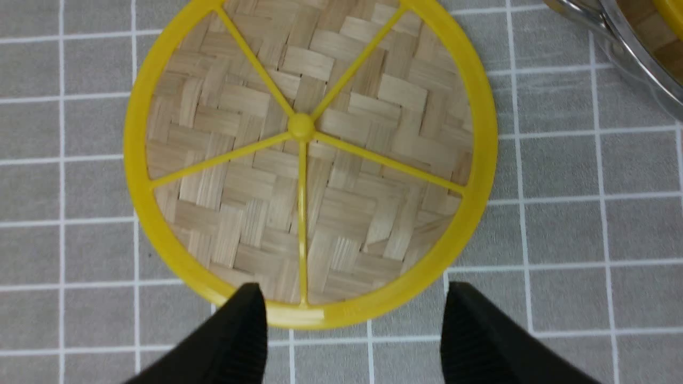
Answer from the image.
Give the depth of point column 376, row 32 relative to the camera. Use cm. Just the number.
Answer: 28.0
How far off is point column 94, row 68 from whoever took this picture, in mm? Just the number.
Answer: 312
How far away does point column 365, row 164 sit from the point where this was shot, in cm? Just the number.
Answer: 26.7
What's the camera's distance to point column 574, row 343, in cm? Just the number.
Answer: 28.5
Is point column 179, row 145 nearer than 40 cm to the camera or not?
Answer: yes
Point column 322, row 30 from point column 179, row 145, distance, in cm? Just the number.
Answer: 10.6
